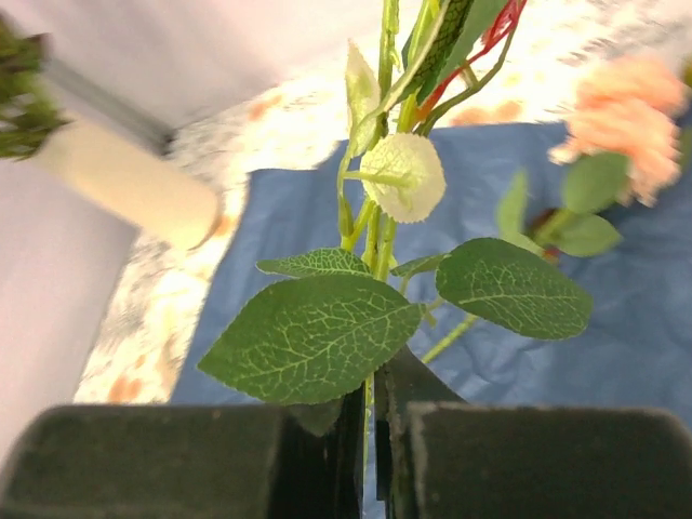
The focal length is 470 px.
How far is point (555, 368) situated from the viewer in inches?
12.09

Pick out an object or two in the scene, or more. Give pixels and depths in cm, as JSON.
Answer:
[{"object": "vase", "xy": [128, 184], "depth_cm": 57.4}]

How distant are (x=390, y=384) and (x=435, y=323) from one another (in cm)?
28.8

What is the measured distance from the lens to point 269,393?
78 millimetres

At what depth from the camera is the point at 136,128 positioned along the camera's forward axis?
2.968 ft

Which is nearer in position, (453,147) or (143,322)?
(453,147)

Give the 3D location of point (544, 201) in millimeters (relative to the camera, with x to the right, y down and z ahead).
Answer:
(156, -45, 357)

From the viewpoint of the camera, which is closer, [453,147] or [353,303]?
[353,303]

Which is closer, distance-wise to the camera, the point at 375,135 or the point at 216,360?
the point at 216,360

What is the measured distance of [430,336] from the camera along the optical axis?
37.0 centimetres

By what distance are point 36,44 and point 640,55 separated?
1.817ft

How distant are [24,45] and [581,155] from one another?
50.9cm

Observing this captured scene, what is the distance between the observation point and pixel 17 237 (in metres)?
0.76

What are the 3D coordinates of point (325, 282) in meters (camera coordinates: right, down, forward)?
(-0.004, 0.005, 0.095)

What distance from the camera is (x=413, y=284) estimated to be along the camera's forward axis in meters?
0.39

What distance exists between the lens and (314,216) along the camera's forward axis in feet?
1.57

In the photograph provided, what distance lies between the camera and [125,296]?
746 millimetres

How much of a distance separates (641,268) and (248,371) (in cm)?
30.5
